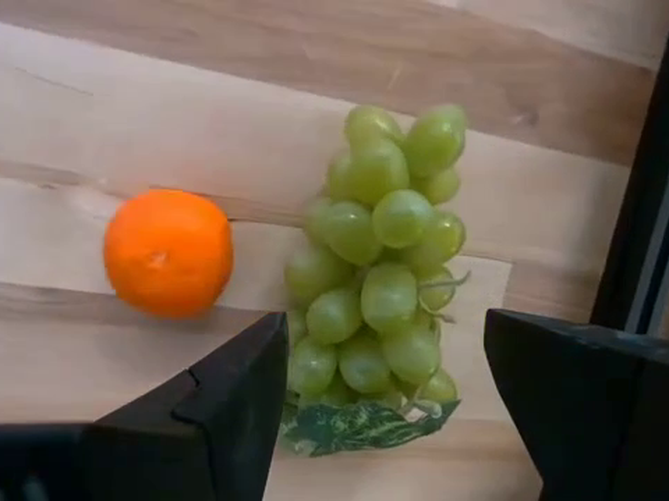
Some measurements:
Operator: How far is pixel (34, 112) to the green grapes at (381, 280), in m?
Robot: It's about 0.133 m.
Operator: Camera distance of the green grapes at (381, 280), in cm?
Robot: That's 14.9 cm.
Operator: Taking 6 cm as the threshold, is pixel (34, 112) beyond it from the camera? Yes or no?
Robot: Yes
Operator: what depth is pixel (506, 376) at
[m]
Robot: 0.093 m.
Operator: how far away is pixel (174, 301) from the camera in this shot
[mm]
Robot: The depth is 156 mm.
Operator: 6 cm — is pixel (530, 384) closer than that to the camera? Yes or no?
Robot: No
